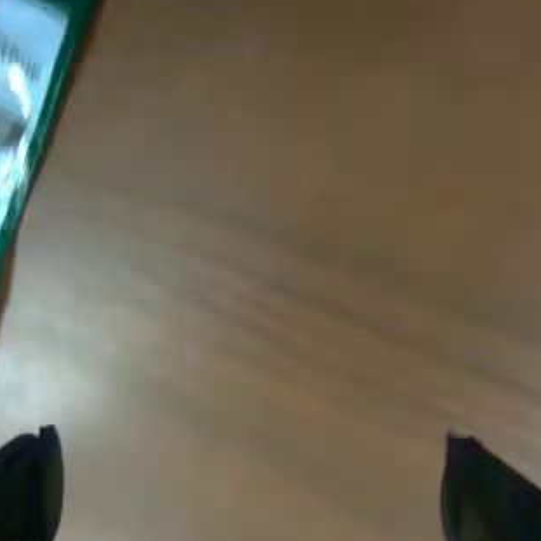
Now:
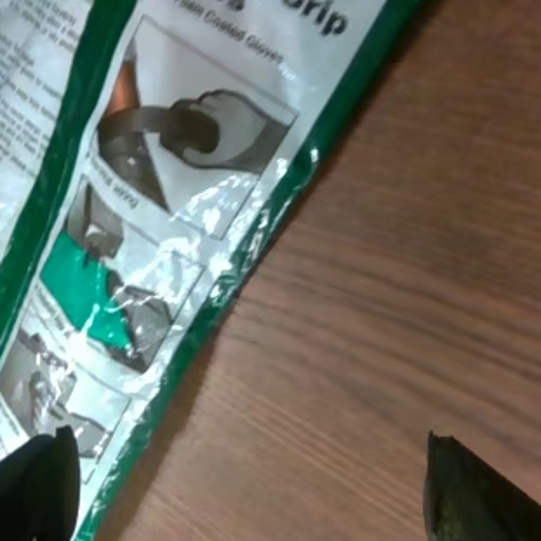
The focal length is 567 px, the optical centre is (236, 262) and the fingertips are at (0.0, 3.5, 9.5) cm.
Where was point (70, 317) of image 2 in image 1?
out of view
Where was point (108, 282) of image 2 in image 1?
out of view
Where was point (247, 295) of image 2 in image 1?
[25, 220]
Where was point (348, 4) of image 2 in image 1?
[38, 62]
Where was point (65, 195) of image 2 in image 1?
out of view
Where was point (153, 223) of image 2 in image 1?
out of view
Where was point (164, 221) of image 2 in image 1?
out of view
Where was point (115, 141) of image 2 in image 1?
out of view
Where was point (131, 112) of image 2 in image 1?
out of view
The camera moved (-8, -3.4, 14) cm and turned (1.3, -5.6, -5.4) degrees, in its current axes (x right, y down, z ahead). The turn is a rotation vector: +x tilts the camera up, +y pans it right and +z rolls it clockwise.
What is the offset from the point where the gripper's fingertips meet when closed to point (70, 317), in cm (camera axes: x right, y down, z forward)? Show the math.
Match in image 1: out of view, so can't triangulate
Estimated depth ≈ 17.2 cm
Right of the camera = (x - centre x) · depth / focal length = (70 - 236) · 17.2 / 567 = -5.0 cm
Down from the camera = (y - centre y) · depth / focal length = (317 - 262) · 17.2 / 567 = 1.7 cm
Offset = (right, down, depth) - fingertips = (-5.0, 1.7, 17.2) - (0.0, 3.5, 9.5) = (-5.0, -1.8, 7.7) cm
Would the fingertips close on that exact spot? no
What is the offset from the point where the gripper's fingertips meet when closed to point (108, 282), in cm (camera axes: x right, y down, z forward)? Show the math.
Match in image 1: out of view, so can't triangulate
Estimated depth ≈ 16.1 cm
Right of the camera = (x - centre x) · depth / focal length = (108 - 236) · 16.1 / 567 = -3.6 cm
Down from the camera = (y - centre y) · depth / focal length = (282 - 262) · 16.1 / 567 = 0.6 cm
Offset = (right, down, depth) - fingertips = (-3.6, 0.6, 16.1) - (0.0, 3.5, 9.5) = (-3.6, -2.9, 6.6) cm
Would the fingertips close on that exact spot? no
